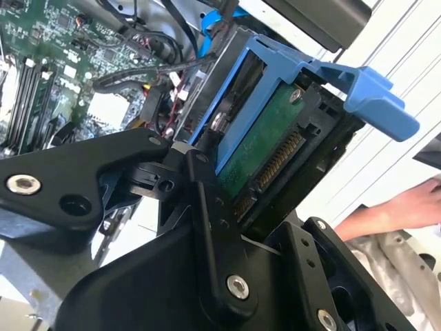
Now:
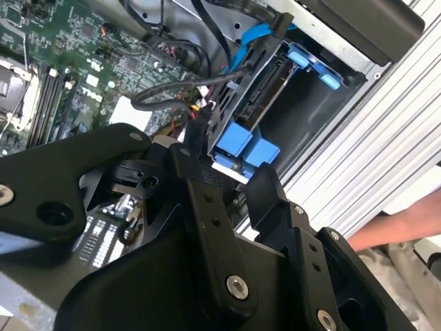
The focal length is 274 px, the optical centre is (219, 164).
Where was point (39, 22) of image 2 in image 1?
[15, 12]
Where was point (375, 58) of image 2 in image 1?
[327, 45]
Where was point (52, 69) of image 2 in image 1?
[28, 60]
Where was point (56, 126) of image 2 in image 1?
[34, 116]
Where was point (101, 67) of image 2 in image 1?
[78, 59]
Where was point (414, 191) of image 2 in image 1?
[395, 186]
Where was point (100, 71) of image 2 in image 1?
[78, 62]
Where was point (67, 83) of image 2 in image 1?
[44, 74]
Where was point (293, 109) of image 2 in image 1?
hidden
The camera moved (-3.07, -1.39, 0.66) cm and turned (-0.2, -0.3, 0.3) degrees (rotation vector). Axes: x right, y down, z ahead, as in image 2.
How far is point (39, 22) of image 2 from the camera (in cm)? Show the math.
In image 1: (15, 12)
Lens distortion: small
Corrected for the turn = (15, 12) rotated by (0.2, 0.3, -0.3) degrees = (16, 12)
Disparity in x = 16 - 39 = -23 px
Pixels from centre = 16 - 219 = -203 px
Depth = (focal length * move right - pixels from centre * move ahead) / disparity = (274 * (-3.07) - (-203) * 0.66) / (-23) = (-841.18 - (-133.98)) / (-23) = -707.2 / (-23) = 30.7 cm
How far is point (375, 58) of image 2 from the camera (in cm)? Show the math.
In image 1: (327, 45)
Lens distortion: small
Corrected for the turn = (327, 45) rotated by (0.2, 0.3, -0.3) degrees = (328, 43)
Disparity in x = 328 - 375 = -47 px
Pixels from centre = 328 - 219 = 109 px
Depth = (focal length * move right - pixels from centre * move ahead) / disparity = (274 * (-3.07) - 109 * 0.66) / (-47) = (-841.18 - 71.94) / (-47) = -913.12 / (-47) = 19.4 cm
